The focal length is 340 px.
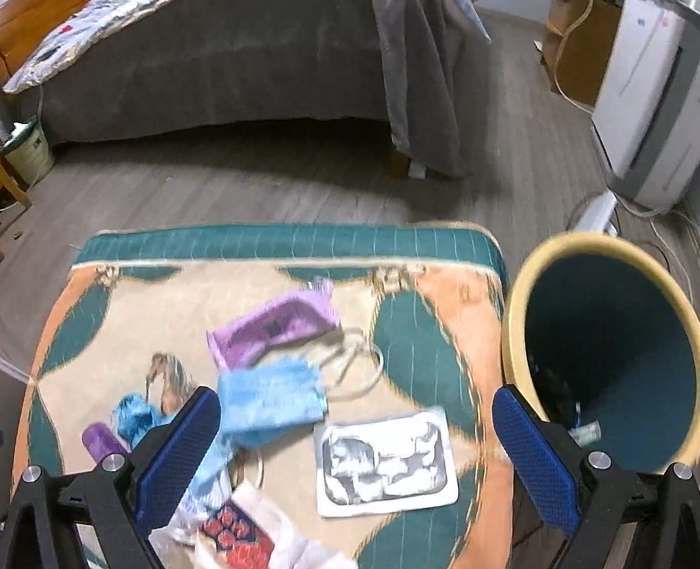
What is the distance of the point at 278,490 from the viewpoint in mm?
212

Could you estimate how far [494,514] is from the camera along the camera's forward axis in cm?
18.1

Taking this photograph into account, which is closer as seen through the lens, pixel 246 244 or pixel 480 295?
pixel 480 295

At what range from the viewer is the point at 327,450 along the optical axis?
22.4 centimetres

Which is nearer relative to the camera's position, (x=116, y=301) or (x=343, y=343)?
(x=343, y=343)

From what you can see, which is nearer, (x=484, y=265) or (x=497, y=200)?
(x=484, y=265)

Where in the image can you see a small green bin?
[29,144]

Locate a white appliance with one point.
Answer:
(664, 97)

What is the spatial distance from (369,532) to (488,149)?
88.5 centimetres

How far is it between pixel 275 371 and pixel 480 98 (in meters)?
1.130

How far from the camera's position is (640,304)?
281mm

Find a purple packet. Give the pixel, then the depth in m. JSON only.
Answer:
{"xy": [273, 325], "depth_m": 0.270}

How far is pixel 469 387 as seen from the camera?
23.6 centimetres

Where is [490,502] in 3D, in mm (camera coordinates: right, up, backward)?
(98, -151, -186)

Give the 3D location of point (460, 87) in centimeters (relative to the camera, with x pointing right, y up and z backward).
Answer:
(39.2, 71.3, -102.7)

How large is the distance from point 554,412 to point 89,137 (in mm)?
1617

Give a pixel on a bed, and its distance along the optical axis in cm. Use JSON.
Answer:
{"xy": [227, 46], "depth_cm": 57.0}

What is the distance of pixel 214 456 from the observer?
209mm

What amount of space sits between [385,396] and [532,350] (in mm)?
280

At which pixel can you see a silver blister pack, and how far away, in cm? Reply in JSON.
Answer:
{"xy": [385, 463], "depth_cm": 20.7}

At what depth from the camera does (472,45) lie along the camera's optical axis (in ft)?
4.491

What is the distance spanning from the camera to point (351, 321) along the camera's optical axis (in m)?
0.282
